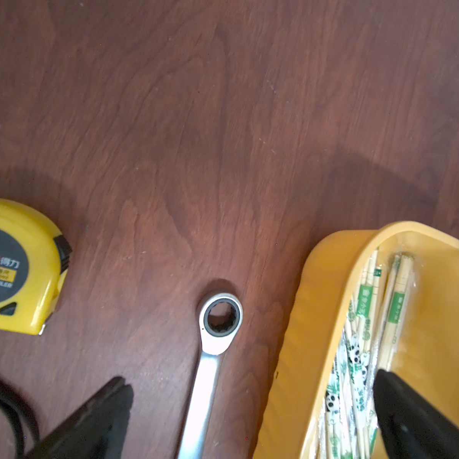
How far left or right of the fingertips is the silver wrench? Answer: left: 3 centimetres
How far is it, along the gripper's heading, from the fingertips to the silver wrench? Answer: around 6 centimetres
